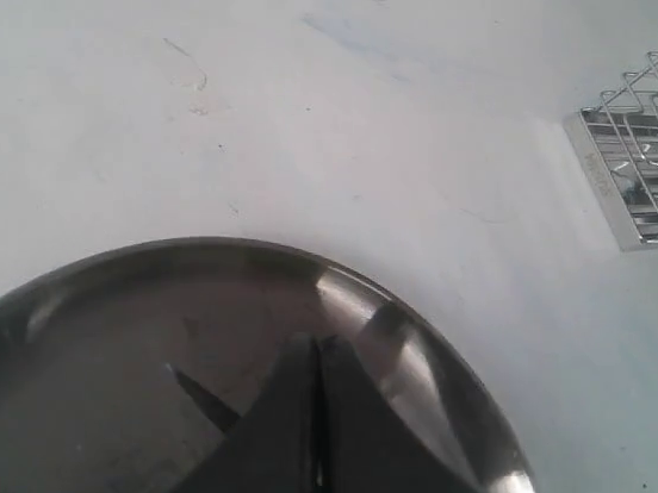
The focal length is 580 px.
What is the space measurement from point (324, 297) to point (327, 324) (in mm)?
13

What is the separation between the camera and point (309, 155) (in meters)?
0.319

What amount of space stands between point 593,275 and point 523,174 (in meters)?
0.077

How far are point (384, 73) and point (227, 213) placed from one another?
163 millimetres

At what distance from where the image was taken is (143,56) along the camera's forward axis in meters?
0.301

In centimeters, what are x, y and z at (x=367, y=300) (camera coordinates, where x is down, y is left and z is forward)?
(2.6, -1.8, 27.9)

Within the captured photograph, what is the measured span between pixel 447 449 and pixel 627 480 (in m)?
0.110

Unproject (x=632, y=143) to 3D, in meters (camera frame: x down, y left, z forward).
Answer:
(-0.077, -0.224, 0.442)

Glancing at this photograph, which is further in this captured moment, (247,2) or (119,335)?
(247,2)

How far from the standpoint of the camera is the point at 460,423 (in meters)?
0.275

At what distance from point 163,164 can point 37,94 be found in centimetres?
6.4

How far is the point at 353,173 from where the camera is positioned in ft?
1.072

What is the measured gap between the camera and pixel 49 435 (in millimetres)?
204

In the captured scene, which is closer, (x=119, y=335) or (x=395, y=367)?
(x=119, y=335)

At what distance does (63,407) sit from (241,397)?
0.216 ft

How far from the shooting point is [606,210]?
0.406 metres

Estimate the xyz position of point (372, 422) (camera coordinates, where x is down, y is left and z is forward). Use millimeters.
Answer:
(25, -6, 85)

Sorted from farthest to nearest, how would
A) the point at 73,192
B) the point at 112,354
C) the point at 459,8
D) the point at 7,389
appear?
the point at 459,8
the point at 73,192
the point at 112,354
the point at 7,389

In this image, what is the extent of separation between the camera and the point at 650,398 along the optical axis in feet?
1.136

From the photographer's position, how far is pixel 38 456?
200 millimetres

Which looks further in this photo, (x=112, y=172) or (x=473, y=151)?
(x=473, y=151)

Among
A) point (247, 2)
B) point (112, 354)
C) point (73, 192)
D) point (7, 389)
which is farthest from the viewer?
point (247, 2)

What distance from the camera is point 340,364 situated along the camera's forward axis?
0.102 m
